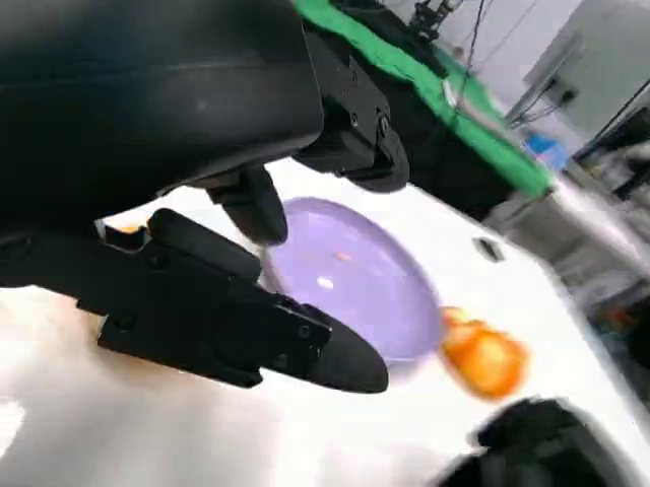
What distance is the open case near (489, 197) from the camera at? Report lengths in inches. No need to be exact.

no open case visible

